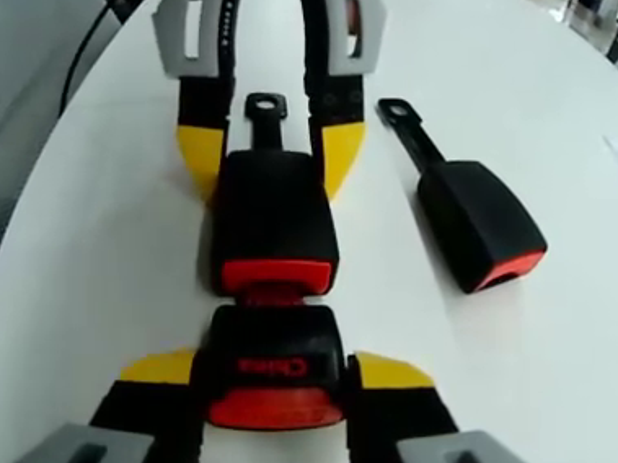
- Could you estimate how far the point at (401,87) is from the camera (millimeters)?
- It's roughly 269 millimeters from the lens.
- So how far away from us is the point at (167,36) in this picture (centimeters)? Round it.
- The camera is 11 centimeters from the point at (167,36).
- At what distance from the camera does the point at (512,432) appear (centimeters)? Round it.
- Roughly 12 centimeters from the viewpoint.
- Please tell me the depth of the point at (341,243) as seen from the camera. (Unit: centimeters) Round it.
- Around 17 centimeters.
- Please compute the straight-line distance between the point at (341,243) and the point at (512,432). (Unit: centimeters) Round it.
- That's roughly 13 centimeters.
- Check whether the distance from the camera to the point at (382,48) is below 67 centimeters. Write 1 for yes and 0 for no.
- 1
